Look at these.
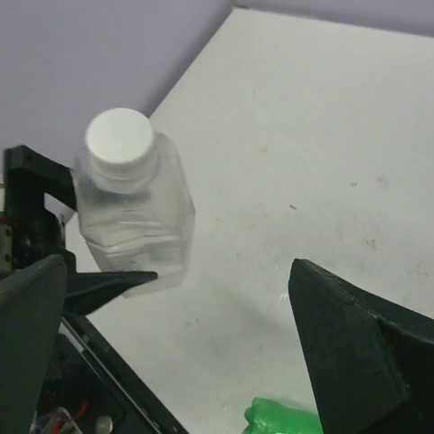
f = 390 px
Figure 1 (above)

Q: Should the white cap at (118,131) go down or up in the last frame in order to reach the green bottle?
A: down
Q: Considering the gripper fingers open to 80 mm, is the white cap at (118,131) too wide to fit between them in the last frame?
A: nope
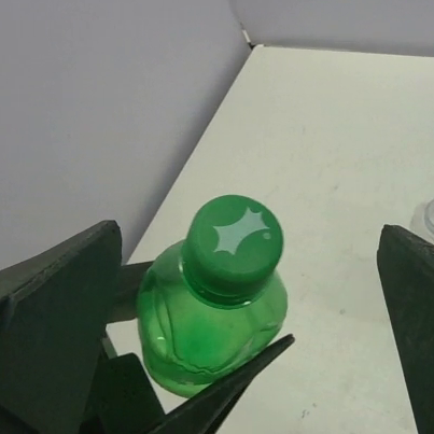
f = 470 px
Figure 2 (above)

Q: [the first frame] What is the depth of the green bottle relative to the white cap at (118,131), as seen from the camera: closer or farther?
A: farther
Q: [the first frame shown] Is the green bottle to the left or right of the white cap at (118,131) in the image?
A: right
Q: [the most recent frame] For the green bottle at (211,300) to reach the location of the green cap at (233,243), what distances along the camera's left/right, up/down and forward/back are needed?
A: 8 mm right / 21 mm up / 9 mm back
